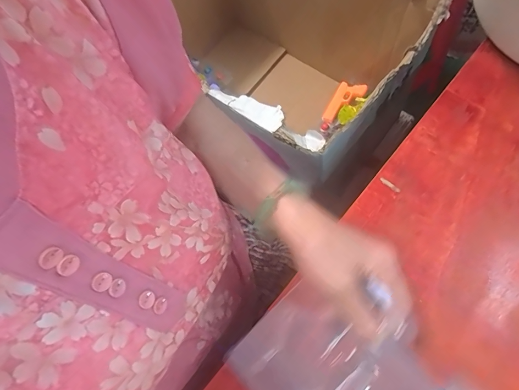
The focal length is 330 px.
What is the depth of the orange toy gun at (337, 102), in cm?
75.6
